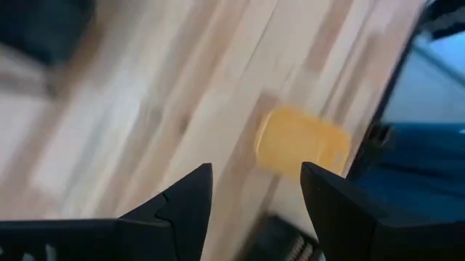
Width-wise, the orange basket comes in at 16.0 cm.
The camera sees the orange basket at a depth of 44.6 cm.
